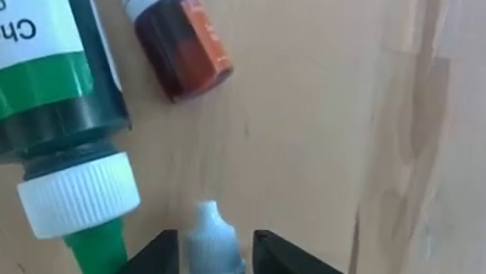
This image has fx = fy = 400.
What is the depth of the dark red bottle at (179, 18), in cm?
10.0
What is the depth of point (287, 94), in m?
0.117
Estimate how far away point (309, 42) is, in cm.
11.6
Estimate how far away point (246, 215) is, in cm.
12.0
